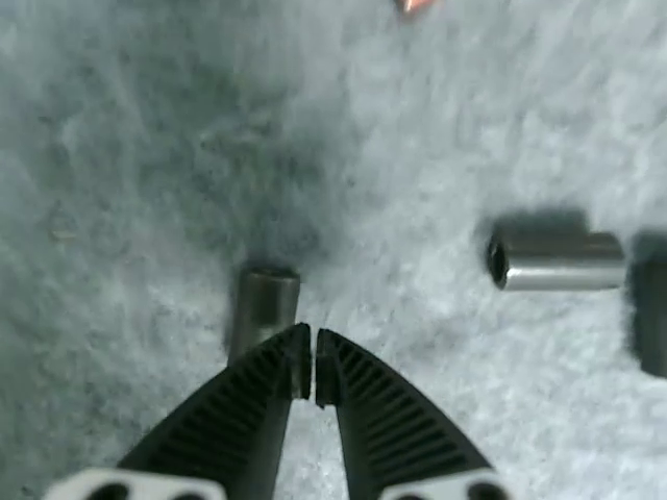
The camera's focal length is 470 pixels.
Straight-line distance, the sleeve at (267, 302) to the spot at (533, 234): 8.1 centimetres.
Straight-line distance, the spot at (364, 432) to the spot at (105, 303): 9.2 centimetres.
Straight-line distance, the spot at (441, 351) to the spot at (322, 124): 7.9 centimetres.
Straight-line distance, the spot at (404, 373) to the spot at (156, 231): 8.7 centimetres.
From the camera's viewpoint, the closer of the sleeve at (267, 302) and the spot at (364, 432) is the spot at (364, 432).
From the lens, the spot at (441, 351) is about 14.8 centimetres away.
